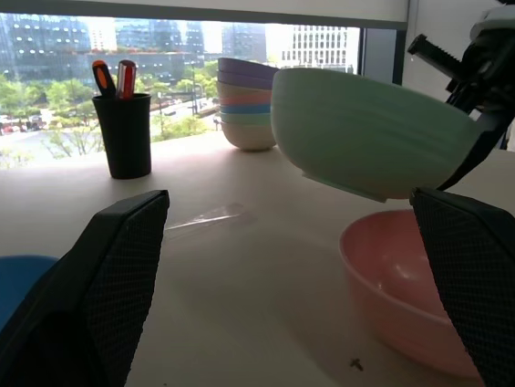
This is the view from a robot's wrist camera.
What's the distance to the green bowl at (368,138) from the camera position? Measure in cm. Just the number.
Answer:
22.6
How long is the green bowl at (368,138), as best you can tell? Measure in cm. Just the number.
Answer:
13.5
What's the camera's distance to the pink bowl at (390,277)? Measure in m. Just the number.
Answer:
0.263
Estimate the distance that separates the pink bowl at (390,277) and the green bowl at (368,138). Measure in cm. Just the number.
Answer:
10.9
